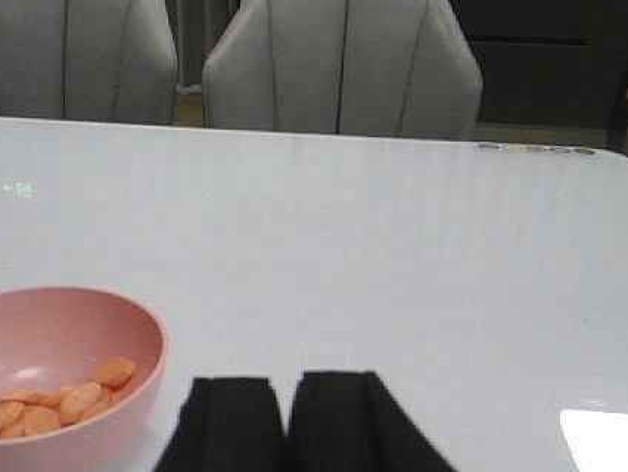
1. Which one is more in the foreground, the bowl seen at x=21, y=388 or the surface at x=369, y=235?
That would be the bowl seen at x=21, y=388.
2. Could you estimate how far the surface at x=409, y=84 is from the camera? I need it in m.
1.274 metres from the camera.
3. Which is closer to where the photo was taken from, the surface at x=15, y=429 or the surface at x=211, y=286?
Looks like the surface at x=15, y=429.
4. Is the surface at x=252, y=404 farther from the camera than the surface at x=53, y=74?
no
5. i need the depth for the surface at x=325, y=37
I need it in m.
The surface at x=325, y=37 sits about 1.307 metres away.
6. Measure the surface at x=252, y=404 to the bowl seen at x=21, y=388, straight line. I need it in m.
Roughly 0.328 metres in a straight line.
